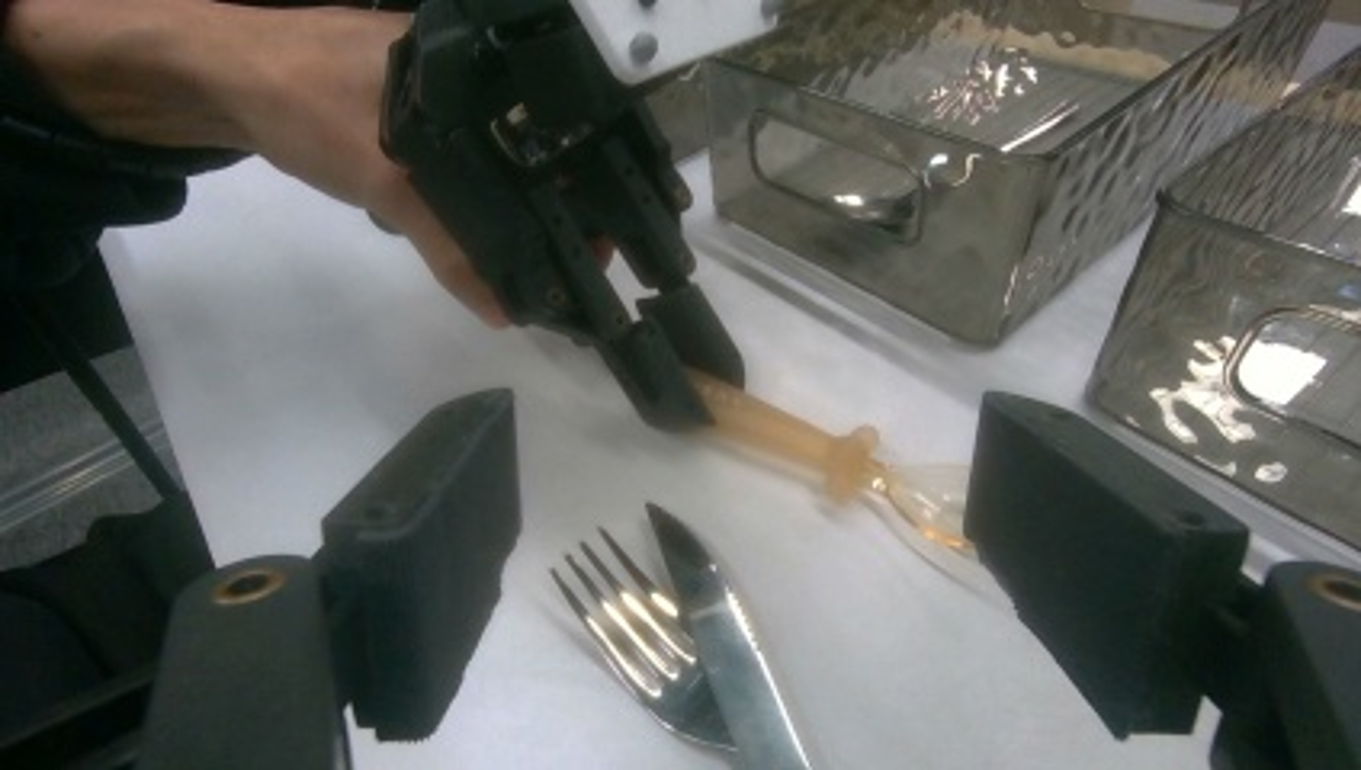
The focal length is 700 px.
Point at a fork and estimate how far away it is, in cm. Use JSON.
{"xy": [640, 636], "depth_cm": 18.8}
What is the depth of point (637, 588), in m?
0.199
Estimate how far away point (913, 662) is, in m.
0.177
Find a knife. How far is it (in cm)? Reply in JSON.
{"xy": [717, 620], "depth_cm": 18.6}
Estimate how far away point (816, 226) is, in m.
0.283
